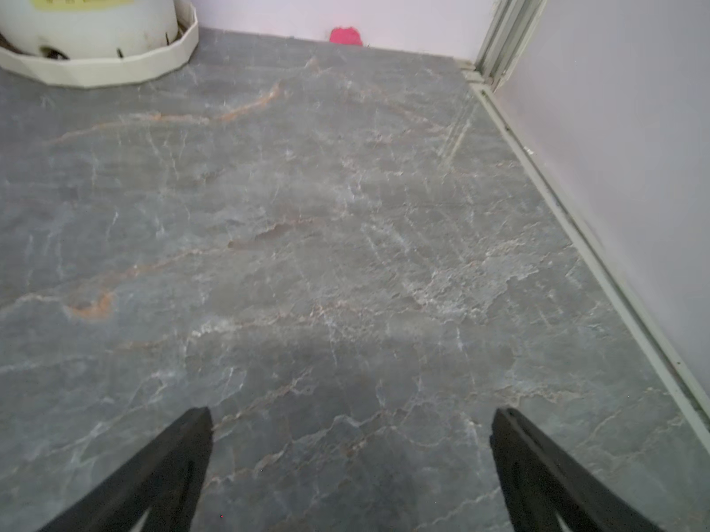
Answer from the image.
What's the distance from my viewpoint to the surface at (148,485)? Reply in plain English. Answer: The distance from the camera to the surface at (148,485) is 73 mm.
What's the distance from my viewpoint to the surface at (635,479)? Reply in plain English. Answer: The distance from the camera to the surface at (635,479) is 150 mm.
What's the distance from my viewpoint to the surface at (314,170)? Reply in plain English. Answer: The distance from the camera to the surface at (314,170) is 224 mm.
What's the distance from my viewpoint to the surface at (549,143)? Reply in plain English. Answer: The distance from the camera to the surface at (549,143) is 326 mm.
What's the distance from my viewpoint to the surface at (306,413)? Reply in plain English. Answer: The distance from the camera to the surface at (306,413) is 139 mm.
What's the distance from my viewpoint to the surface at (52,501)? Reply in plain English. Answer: The distance from the camera to the surface at (52,501) is 108 mm.
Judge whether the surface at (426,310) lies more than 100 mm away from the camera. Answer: Yep
